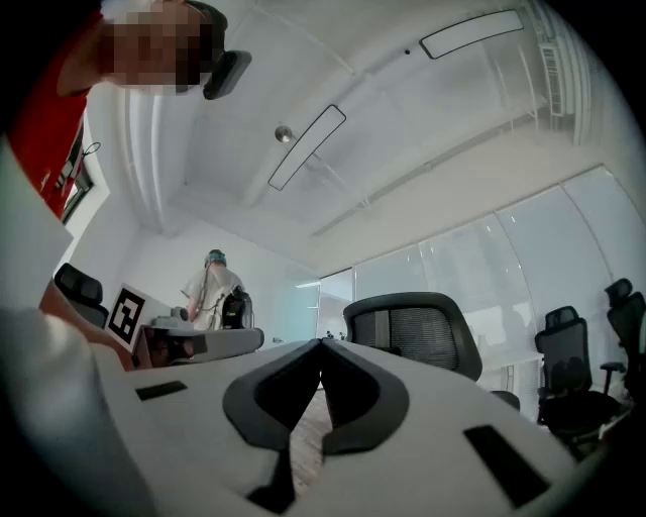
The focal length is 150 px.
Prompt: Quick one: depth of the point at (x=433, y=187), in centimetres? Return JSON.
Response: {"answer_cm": 205.8}

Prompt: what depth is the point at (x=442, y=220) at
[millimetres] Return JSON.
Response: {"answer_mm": 1810}

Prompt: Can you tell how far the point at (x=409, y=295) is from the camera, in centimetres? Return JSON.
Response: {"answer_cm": 30.6}

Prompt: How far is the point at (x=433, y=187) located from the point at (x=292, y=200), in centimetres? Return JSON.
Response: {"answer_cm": 256.3}

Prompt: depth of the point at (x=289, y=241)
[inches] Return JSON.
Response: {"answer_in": 134.3}

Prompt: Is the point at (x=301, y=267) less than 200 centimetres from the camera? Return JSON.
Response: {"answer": false}

